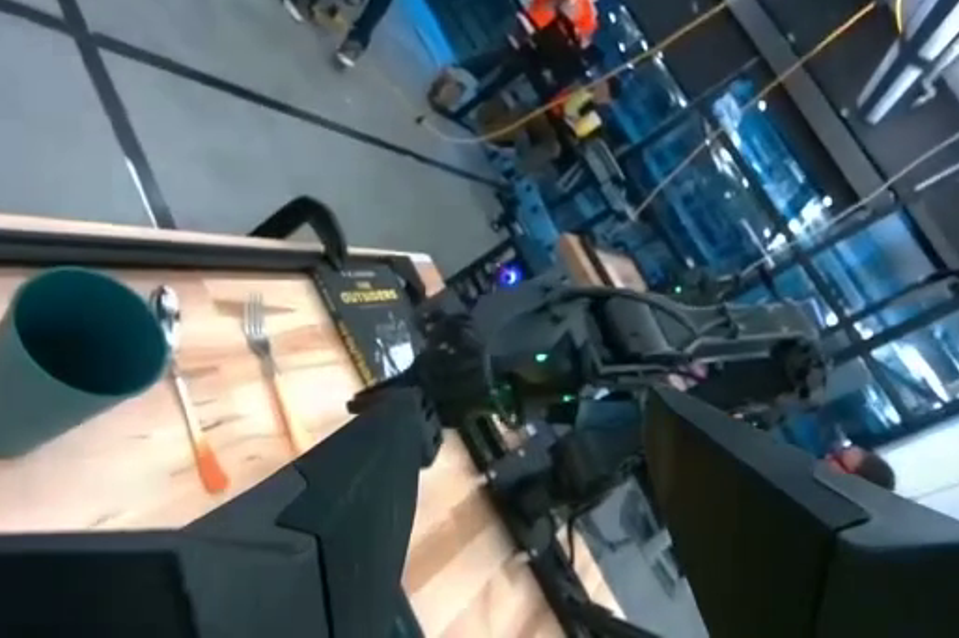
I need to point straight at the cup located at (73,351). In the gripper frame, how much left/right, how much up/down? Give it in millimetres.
It's 254 mm left and 93 mm down in the gripper's frame.
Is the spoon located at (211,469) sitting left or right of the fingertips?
I'm going with left.
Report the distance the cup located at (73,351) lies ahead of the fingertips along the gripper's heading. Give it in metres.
Still 0.23 m.
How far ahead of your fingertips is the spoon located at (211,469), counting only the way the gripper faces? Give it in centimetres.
Around 29 cm forward.
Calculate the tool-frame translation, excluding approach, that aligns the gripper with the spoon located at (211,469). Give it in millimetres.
Move 213 mm left and 217 mm down.
